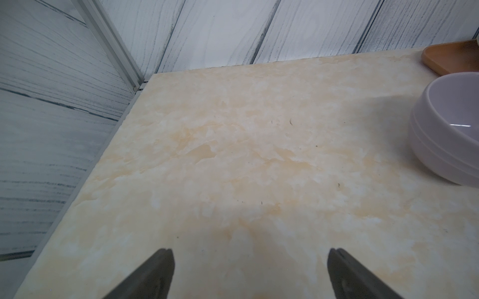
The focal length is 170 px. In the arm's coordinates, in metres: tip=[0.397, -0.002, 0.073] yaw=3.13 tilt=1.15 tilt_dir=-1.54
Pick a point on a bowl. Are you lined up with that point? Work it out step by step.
Bowl: at (443, 132)
Where the gripper would land if it went straight down: (251, 270)
Offset right in the image ≈ 0.163 m
Offset up in the image ≈ 0.083 m
Image right, in the arm's axes = (cos(yaw), sin(yaw)) = (cos(3.13), sin(3.13)) = (-1.000, 0.012)
Image up, in the arm's axes = (-sin(yaw), cos(yaw)) = (-0.012, -1.000)
Move = offset right · image right + offset up · image up = 0.163 · (-1.000, 0.012) + 0.083 · (-0.012, -1.000) = (-0.164, -0.081) m
Target = tip + move = (0.397, -0.002) + (-0.164, -0.081) = (0.233, -0.083) m
Length of the move = √((-0.164)² + (-0.081)²) = 0.183 m
Lined up (within 0.02 m)? 0.183 ≥ 0.02, so no
